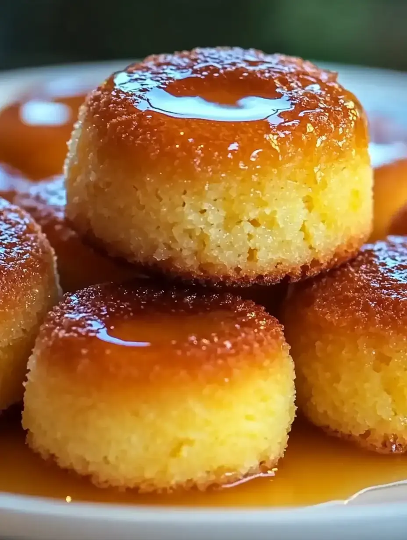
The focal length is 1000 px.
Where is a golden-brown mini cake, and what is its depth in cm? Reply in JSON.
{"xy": [223, 166], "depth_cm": 18.9}
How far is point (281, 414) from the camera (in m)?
0.19
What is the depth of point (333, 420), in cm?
19.9
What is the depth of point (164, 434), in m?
0.18
